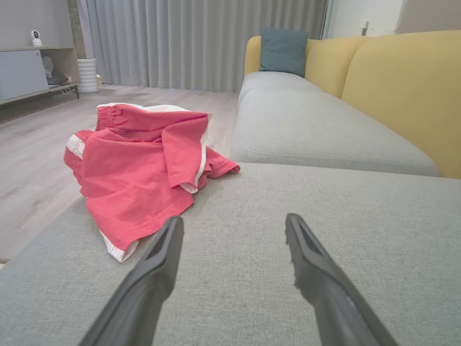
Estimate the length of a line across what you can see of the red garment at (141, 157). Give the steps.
Physical span ≈ 20.0 cm
Edges: (86, 201), (201, 112)
Apparent span = sqrt((201 - 86)^2 + (201 - 112)^2) = 145 px
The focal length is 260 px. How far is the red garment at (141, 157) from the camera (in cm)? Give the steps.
Distance = focal length * physical span / apparent span = 260 * 20.0 / 145 = 35.9 cm
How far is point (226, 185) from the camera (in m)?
0.41
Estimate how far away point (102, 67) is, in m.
3.54
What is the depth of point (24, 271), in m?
0.26
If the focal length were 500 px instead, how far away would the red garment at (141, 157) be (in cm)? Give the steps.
Distance = focal length * physical span / apparent span = 500 * 20.0 / 145 = 69.0 cm
